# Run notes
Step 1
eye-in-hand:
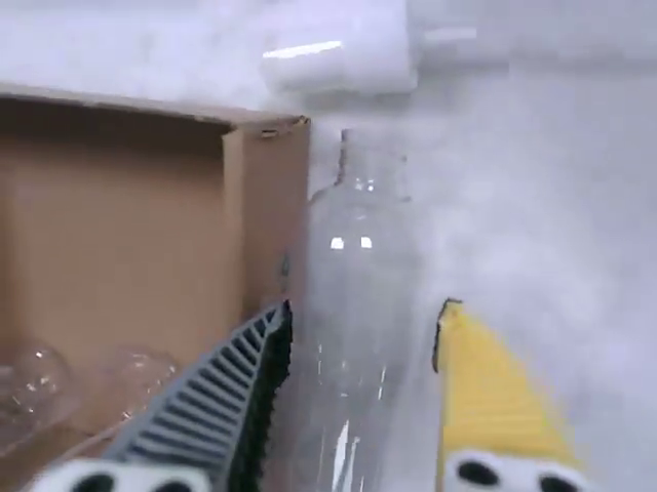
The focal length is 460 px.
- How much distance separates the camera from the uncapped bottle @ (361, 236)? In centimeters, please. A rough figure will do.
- Its depth is about 17 centimetres.
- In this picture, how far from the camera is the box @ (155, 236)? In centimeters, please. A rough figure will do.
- I'd say 19 centimetres.
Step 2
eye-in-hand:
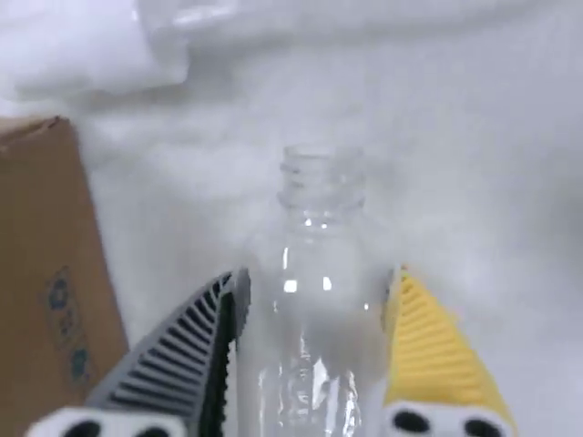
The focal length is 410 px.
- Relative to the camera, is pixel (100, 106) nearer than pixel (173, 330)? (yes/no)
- no
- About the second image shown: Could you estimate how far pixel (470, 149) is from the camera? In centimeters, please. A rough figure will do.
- Approximately 12 centimetres.
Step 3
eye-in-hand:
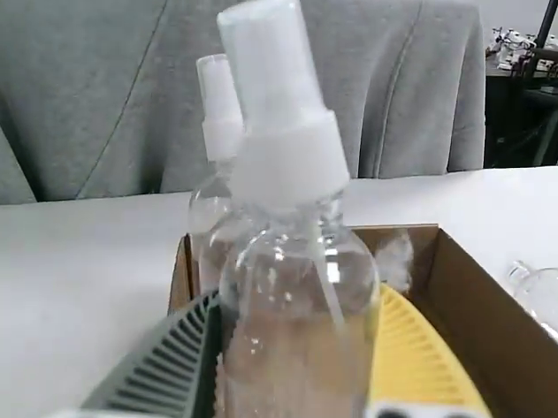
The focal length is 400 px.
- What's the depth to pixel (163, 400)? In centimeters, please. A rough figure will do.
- 8 centimetres.
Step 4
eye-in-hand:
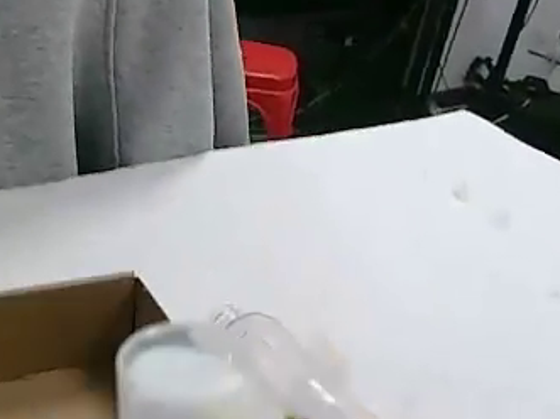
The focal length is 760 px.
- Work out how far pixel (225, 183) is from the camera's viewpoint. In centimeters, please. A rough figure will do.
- Pixel (225, 183) sits about 64 centimetres away.
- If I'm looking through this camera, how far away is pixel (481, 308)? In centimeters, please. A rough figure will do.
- Close to 53 centimetres.
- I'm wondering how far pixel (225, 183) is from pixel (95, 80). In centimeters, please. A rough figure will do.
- Roughly 14 centimetres in a straight line.
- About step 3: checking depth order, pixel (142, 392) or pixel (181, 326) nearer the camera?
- Pixel (142, 392) is closest.
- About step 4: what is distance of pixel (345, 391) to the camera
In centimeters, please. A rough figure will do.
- 45 centimetres from the camera.
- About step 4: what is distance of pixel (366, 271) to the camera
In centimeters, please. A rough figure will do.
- 56 centimetres from the camera.
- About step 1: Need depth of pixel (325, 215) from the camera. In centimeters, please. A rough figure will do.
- Its depth is about 17 centimetres.
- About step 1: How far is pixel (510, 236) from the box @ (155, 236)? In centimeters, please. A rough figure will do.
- About 14 centimetres apart.
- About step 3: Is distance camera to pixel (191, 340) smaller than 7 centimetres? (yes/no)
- no
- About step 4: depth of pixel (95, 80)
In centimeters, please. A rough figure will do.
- Somewhere near 62 centimetres.
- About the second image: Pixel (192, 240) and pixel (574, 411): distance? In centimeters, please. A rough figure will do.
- Estimated: 16 centimetres.
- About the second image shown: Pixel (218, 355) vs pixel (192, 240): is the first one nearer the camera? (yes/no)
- yes
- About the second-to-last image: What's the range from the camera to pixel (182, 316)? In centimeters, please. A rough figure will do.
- 10 centimetres from the camera.
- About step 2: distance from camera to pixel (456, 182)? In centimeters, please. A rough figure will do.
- Pixel (456, 182) sits about 13 centimetres away.
